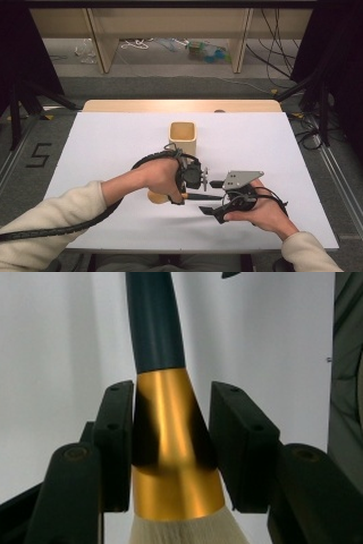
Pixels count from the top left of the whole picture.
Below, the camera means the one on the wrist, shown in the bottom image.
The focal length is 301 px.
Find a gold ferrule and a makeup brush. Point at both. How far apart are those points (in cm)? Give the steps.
Gold ferrule: at (169, 442), depth ≈ 7.8 cm
Makeup brush: at (156, 332), depth ≈ 8.3 cm
Gap across the image ≈ 3.0 cm
Depth gap = 8.3 - 7.8 = 0.5 cm
Total distance = sqrt(gap across the image^2 + depth gap^2) = sqrt(3.0^2 + 0.5^2) = 3.0 cm
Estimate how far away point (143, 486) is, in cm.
7.9
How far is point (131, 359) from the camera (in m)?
0.192
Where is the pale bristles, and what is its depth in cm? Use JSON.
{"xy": [182, 530], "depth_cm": 7.3}
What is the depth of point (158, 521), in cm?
7.6
